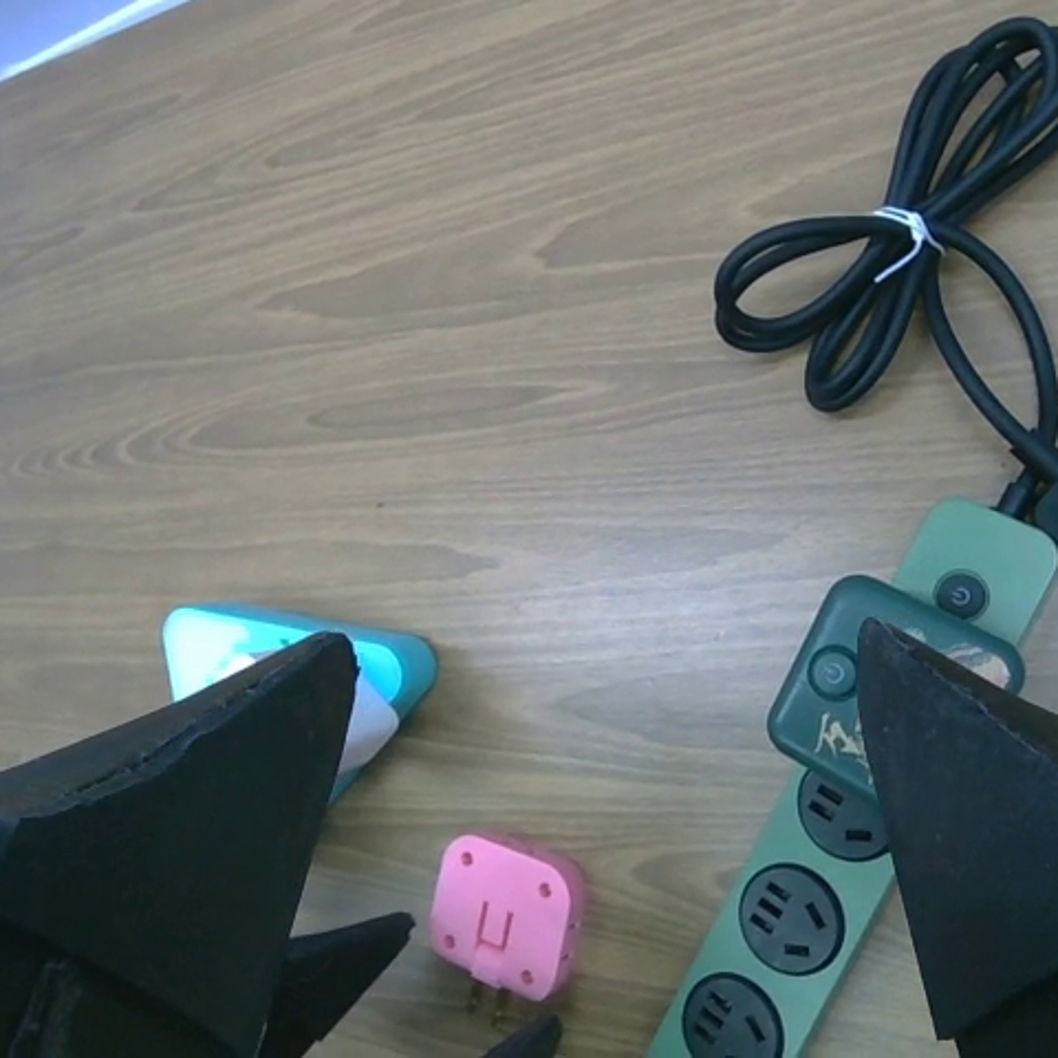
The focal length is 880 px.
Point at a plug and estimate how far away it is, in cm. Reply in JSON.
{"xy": [508, 913], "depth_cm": 35.8}
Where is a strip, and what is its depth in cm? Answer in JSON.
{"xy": [792, 918], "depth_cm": 29.5}
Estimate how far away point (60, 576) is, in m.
0.544
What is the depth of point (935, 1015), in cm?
11.5
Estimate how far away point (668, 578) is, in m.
0.368
